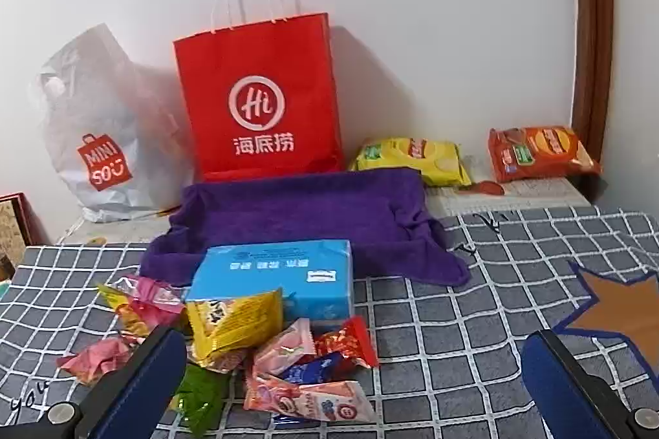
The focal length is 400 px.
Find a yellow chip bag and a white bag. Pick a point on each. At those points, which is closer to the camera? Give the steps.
Yellow chip bag: pixel (436, 160), depth ≈ 62.1 cm
White bag: pixel (110, 136), depth ≈ 52.7 cm
Comparison: 52.7 < 62.1
Closer: white bag
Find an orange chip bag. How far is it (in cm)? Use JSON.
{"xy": [530, 151], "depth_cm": 62.3}
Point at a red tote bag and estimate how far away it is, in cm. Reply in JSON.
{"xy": [257, 84], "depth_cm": 54.5}
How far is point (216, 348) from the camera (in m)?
0.296
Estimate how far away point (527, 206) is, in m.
0.543
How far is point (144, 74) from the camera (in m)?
0.623
